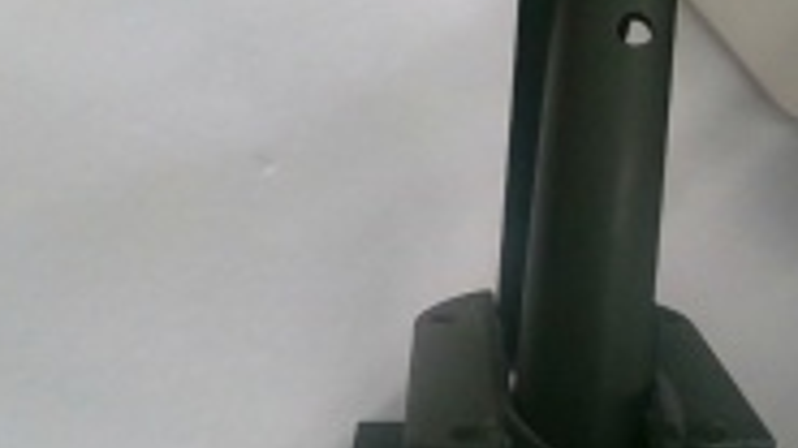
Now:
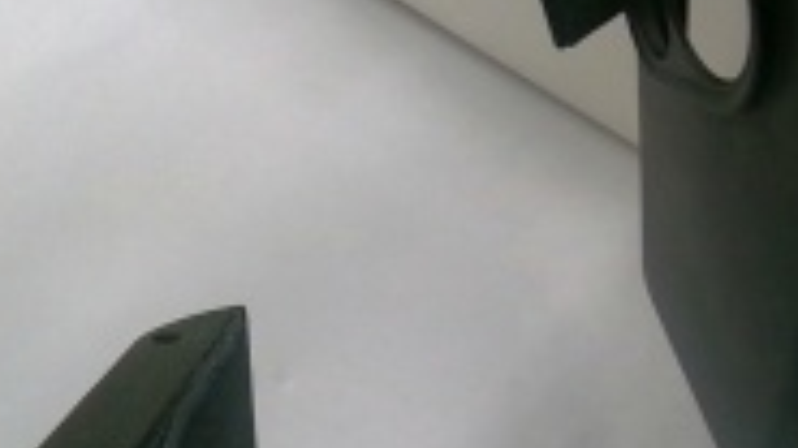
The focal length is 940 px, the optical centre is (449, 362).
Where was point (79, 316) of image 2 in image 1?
[72, 45]
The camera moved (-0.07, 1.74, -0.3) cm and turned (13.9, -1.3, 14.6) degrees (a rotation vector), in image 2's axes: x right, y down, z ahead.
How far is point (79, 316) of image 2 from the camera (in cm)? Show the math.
Match in image 1: (72, 45)
Lens distortion: small
Corrected for the turn = (72, 45) rotated by (-13.9, 1.3, -14.6) degrees = (74, 379)
Parallax in y = 379 − 316 = 63 px
Pixels from centre = 379 − 362 = 17 px
Depth = (focal length × move down − pixels from centre × move ahead) ÷ parallax = (940 × 1.74 − 17 × (-0.3)) ÷ 63 = (1635.6 − (-5.1)) ÷ 63 = 1640.7 ÷ 63 = 26.0 cm
